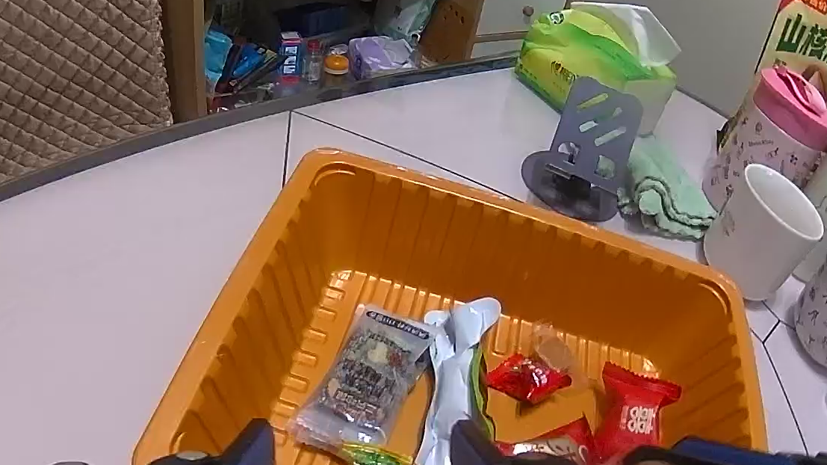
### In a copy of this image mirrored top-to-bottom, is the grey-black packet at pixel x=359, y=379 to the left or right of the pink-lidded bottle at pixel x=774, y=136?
left

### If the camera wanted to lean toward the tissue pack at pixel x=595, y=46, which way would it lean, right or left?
right

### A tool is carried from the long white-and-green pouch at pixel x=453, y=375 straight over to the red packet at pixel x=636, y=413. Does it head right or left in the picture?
right

